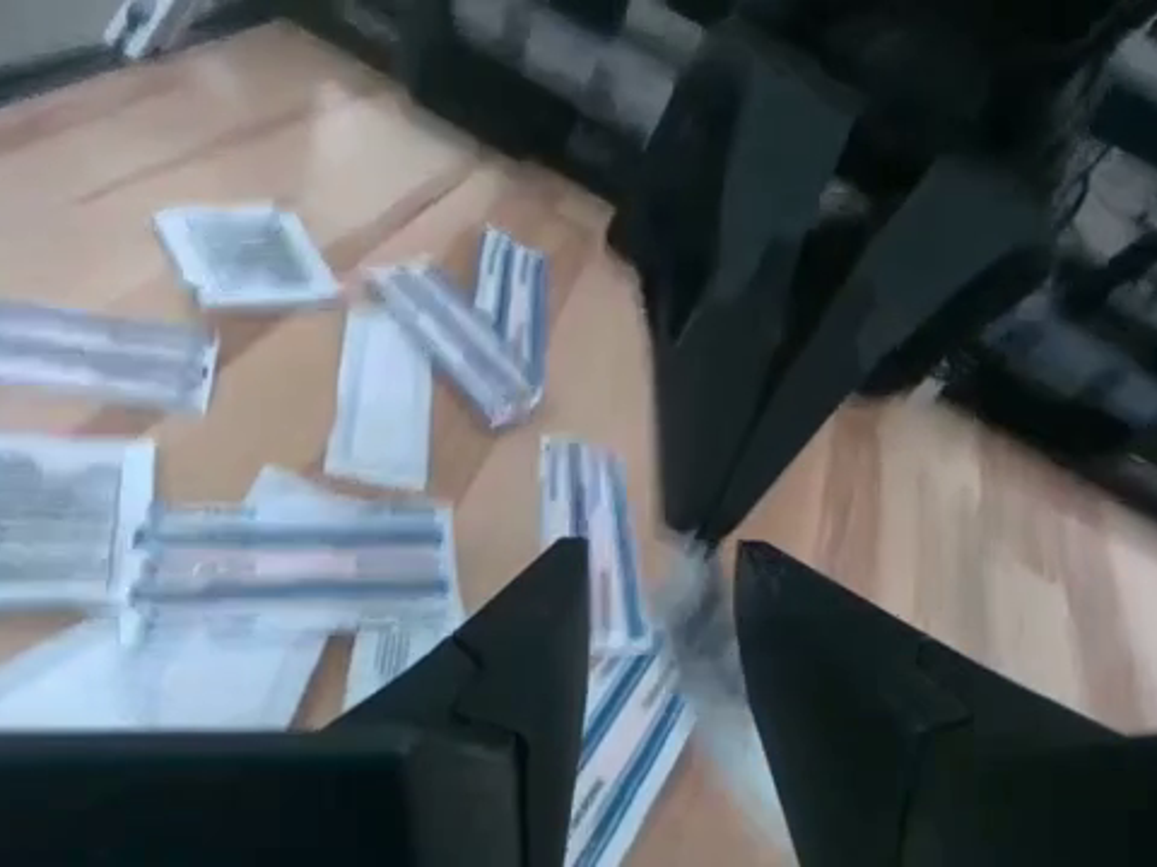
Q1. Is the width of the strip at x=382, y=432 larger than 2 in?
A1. no

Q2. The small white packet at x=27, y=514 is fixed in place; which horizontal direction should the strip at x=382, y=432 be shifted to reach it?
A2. left

